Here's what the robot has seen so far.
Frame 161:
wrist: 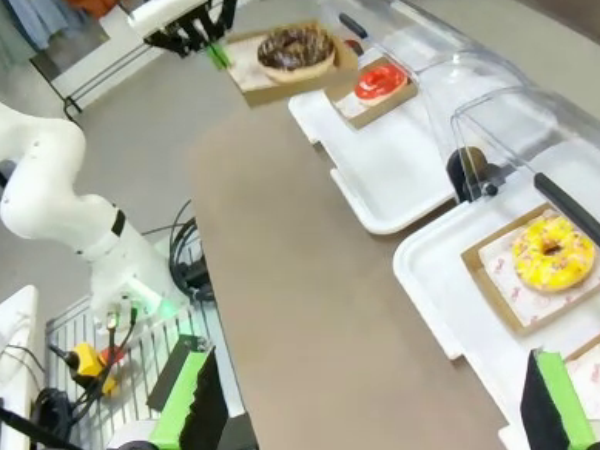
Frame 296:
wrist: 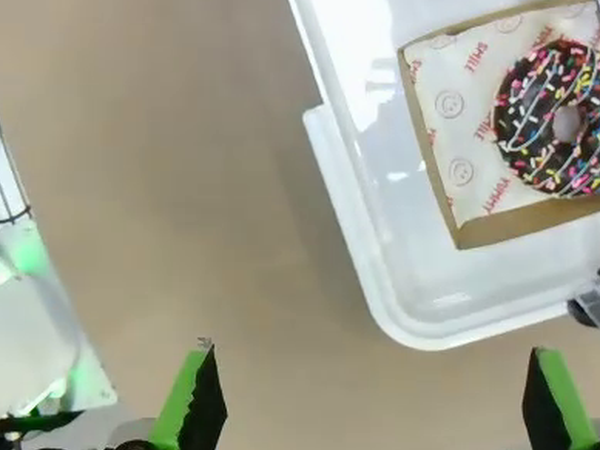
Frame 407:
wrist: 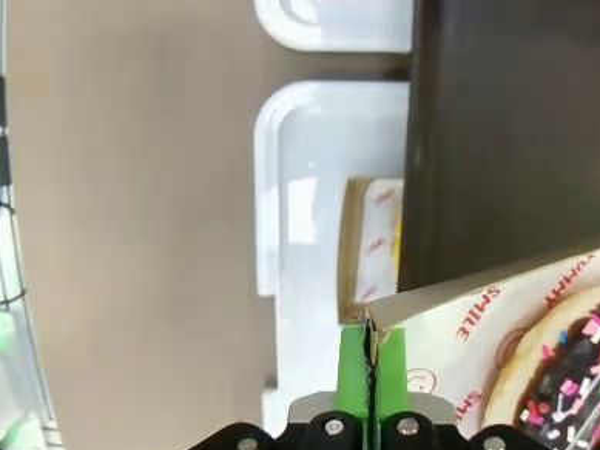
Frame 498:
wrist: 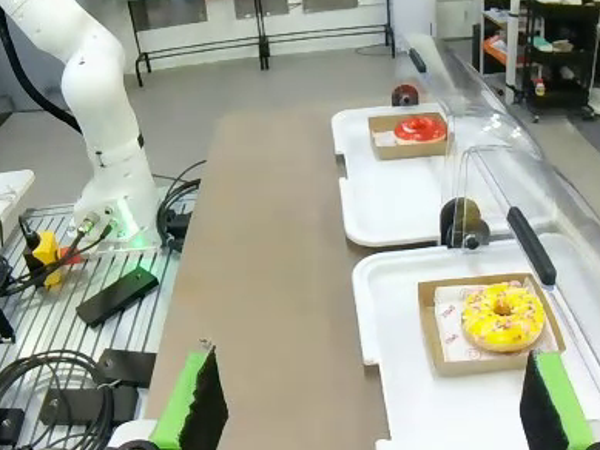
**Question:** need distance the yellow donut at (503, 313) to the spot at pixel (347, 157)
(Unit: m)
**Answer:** The estimated distance from the spot at pixel (347, 157) to the yellow donut at (503, 313) is 0.440 meters.

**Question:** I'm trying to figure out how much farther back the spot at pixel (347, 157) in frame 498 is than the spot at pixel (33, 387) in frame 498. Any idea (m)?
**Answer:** The range offset of the spot at pixel (347, 157) in frame 498 beyond the spot at pixel (33, 387) in frame 498 is 0.154 meters.

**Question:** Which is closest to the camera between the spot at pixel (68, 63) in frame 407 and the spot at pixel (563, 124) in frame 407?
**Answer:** Of the spot at pixel (68, 63) in frame 407 and the spot at pixel (563, 124) in frame 407, nearest the camera position is the spot at pixel (563, 124) in frame 407.

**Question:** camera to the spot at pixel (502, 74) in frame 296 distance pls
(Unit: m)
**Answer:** From the lens, the spot at pixel (502, 74) in frame 296 is about 0.327 meters away.

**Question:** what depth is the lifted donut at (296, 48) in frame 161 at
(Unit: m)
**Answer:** The distance between the lens and the lifted donut at (296, 48) in frame 161 is 0.630 meters.

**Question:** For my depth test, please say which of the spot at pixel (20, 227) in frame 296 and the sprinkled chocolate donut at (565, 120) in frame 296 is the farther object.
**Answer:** Out of the spot at pixel (20, 227) in frame 296 and the sprinkled chocolate donut at (565, 120) in frame 296, the one further from the camera is the spot at pixel (20, 227) in frame 296.

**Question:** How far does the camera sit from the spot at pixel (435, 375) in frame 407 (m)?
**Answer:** The distance between the camera and the spot at pixel (435, 375) in frame 407 comes out to 0.158 meters.

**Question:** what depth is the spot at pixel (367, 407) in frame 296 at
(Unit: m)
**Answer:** In camera coordinates, the spot at pixel (367, 407) in frame 296 has a depth of 0.425 meters.

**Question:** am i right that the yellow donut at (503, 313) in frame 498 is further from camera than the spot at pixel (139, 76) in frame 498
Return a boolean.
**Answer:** False

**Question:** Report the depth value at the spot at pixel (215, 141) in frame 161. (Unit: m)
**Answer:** The spot at pixel (215, 141) in frame 161 has a depth from the camera of 1.126 meters.

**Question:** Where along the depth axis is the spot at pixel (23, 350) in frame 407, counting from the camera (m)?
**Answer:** The distance from the camera to the spot at pixel (23, 350) in frame 407 is 0.709 meters.

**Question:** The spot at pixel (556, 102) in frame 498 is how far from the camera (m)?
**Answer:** The distance between the camera and the spot at pixel (556, 102) in frame 498 comes out to 2.999 meters.

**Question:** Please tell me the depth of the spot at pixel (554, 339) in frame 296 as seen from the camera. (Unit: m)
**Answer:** The camera sees the spot at pixel (554, 339) in frame 296 at a depth of 0.382 meters.

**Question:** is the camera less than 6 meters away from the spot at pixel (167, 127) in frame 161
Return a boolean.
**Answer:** True

